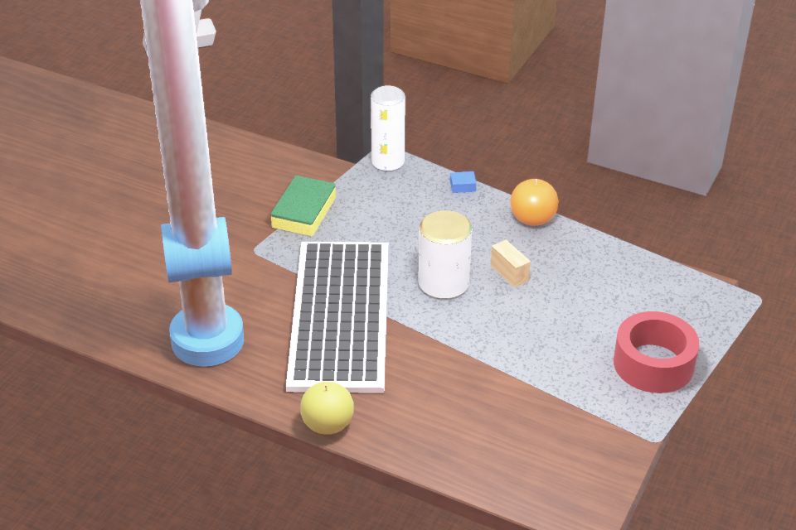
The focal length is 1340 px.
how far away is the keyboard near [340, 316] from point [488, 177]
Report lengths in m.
1.59 m
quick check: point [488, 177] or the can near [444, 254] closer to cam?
The can near [444, 254]
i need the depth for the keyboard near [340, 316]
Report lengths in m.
1.88 m
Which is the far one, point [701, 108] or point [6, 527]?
Point [701, 108]
